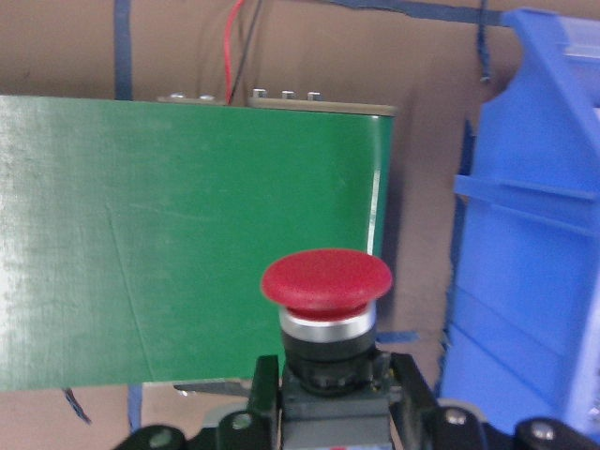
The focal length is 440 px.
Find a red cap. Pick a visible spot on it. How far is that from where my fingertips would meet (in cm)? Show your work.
Where the fingertips would meet: at (333, 382), depth ≈ 16.0 cm
Red cap: at (328, 283), depth ≈ 13.0 cm
Forward = object depth − fingertip depth = 13.0 − 16.0 = -3.0 cm
Right of the fingertips ≈ -0.4 cm
Down from the fingertips ≈ -4.0 cm
Total distance = √(forward² + right² + down²) = √((-3.0)² + (-0.4)² + (-4.0)²) = 5.0 cm
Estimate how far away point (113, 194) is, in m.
0.219
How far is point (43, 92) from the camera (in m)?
0.266
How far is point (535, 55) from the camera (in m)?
0.239
